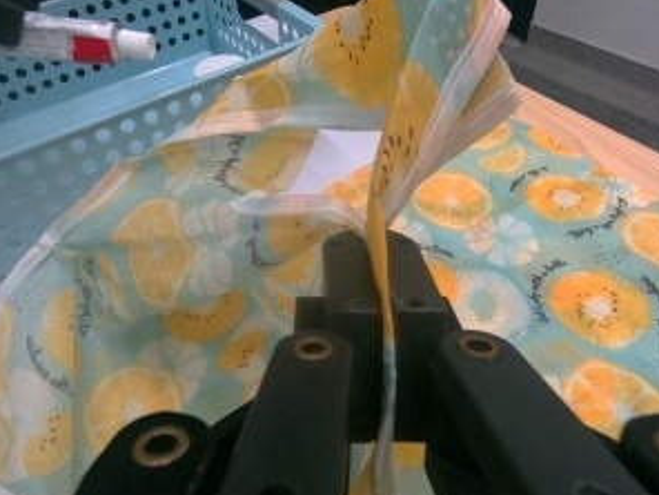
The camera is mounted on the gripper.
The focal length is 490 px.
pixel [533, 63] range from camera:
65 inches
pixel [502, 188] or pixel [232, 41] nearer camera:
pixel [502, 188]
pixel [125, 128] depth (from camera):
11 inches
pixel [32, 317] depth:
8 inches
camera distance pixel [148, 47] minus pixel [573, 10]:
-51 inches
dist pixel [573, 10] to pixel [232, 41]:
60 inches
